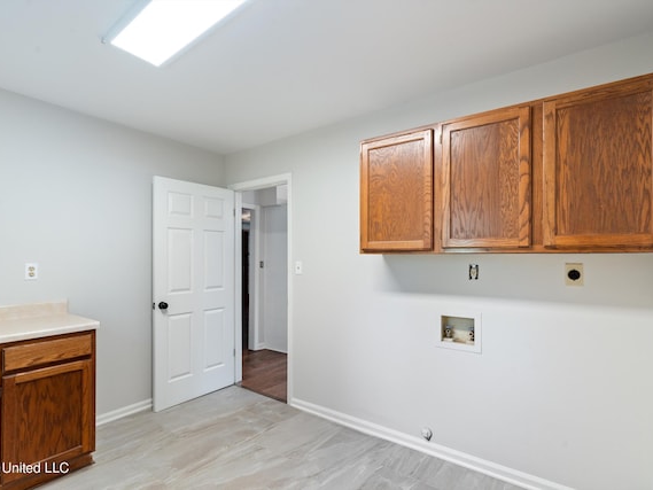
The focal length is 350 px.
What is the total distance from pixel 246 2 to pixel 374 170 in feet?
3.88

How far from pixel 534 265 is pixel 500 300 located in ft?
0.92

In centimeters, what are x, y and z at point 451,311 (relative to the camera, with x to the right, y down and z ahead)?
(83, 44, 231)

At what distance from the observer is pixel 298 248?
322 cm

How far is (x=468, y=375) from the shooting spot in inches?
88.0

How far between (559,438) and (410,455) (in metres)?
0.93

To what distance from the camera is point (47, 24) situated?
1.74 meters

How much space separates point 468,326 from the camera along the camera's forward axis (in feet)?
7.45

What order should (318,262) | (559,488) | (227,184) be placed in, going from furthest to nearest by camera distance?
(227,184) > (318,262) > (559,488)

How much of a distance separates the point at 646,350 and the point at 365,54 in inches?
83.3

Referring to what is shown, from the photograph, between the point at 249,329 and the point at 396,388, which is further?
the point at 249,329

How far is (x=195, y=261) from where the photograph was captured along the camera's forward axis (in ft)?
11.2

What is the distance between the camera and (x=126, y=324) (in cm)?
306

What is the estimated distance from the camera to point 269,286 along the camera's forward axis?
518cm

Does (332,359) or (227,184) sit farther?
(227,184)

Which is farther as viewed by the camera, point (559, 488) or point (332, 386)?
point (332, 386)

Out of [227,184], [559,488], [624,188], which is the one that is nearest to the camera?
[624,188]

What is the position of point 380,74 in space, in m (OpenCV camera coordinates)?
(0.34, -1.06, 2.16)

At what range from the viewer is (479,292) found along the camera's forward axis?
7.20 feet

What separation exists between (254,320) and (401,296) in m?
3.28

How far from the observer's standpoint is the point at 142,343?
10.4 feet

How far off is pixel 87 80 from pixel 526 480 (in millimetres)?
3626

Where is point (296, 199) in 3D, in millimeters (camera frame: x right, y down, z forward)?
(-271, -419, 3216)
